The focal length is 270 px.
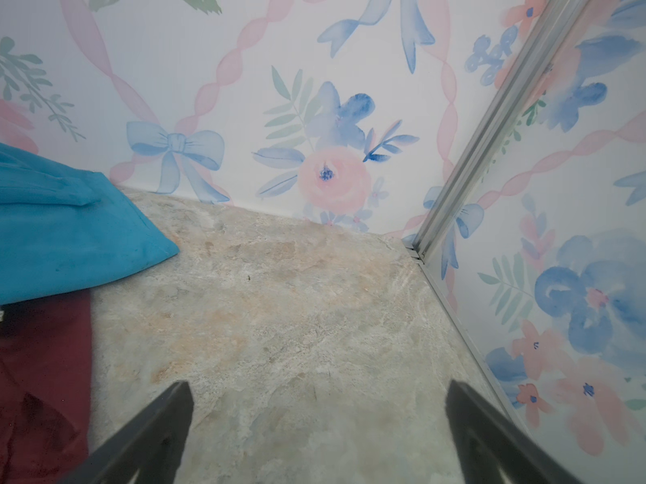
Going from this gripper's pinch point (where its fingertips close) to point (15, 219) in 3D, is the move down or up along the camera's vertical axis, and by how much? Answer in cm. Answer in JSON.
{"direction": "up", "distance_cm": 7.1}

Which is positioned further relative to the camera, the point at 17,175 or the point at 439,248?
the point at 439,248

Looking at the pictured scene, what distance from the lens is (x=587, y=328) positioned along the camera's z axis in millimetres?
329

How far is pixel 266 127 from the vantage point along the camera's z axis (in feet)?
1.447

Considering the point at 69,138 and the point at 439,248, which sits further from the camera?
the point at 439,248

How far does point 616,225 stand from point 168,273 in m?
0.532

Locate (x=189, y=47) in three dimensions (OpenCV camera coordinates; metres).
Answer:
(-0.183, -0.250, 0.369)

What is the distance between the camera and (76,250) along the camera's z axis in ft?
0.907

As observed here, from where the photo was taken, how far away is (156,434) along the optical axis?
0.240 ft

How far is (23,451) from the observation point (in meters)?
0.173

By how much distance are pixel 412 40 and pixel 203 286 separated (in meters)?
0.440

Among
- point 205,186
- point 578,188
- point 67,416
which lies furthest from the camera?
point 205,186

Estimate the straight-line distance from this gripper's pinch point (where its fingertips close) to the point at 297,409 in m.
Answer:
0.191

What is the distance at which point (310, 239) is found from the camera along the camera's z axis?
47.5cm

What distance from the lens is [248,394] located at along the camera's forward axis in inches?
9.98

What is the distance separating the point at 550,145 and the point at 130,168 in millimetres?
652

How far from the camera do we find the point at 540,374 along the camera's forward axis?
370 mm

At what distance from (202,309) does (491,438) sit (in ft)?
0.979

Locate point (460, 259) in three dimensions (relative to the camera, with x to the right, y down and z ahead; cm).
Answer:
(26.4, 3.2, 52.9)

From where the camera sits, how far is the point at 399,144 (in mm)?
492

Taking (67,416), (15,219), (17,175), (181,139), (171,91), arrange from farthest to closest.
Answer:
(181,139) > (171,91) > (17,175) > (15,219) > (67,416)

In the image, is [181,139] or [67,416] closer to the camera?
[67,416]

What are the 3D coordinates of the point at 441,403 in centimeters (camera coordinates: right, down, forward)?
(13.5, 17.2, 30.9)

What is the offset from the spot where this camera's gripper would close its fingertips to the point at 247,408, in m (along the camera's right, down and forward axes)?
(-0.066, 0.091, 0.150)

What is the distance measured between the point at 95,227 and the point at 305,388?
310mm

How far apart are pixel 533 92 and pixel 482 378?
0.418 m

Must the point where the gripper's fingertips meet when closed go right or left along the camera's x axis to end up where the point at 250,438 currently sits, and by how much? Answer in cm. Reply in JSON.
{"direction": "left", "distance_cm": 5.8}
